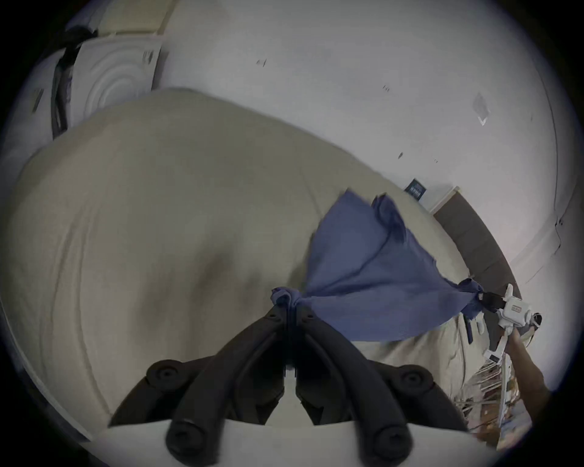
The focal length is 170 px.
> What's the camera's distance to the point at 159,265?
14.6 centimeters
> how far away is the point at 254,127 from the camera in this shot
50.4 centimeters
> Need to know how much deeper the point at 329,131 is than the point at 260,207.
59.4 centimeters
